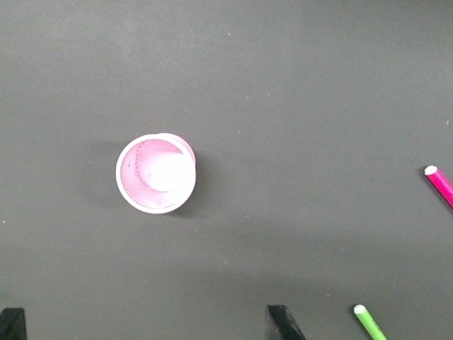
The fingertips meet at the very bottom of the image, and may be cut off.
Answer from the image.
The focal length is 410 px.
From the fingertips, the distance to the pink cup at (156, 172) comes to 0.38 metres.
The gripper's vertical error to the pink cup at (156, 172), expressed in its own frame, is 0.04 metres up.
